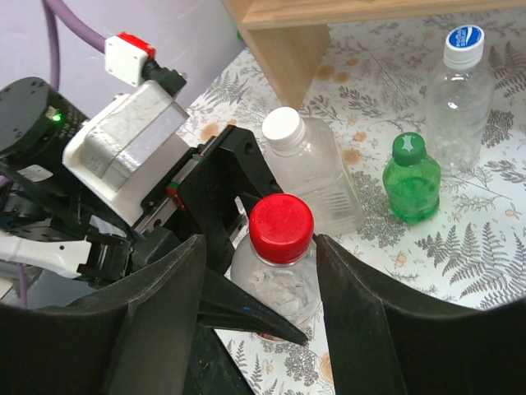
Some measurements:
To line up with the green cap at column 408, row 146, does the gripper go right or left? -> Right
In the photo, does the white cap at column 464, row 41 sit to the right or to the left of the fingertips? -> Right
With respect to the picture, does the green cap at column 408, row 146 head down or up to reach the white cap at column 464, row 41? -> Up
Would a 30 centimetres advance along the gripper axis move the fingertips beyond the level of the white cap at column 464, row 41? (yes/no) -> Yes
In this frame, does nudging the gripper right put more distance between it and the small green bottle? (yes/no) -> No
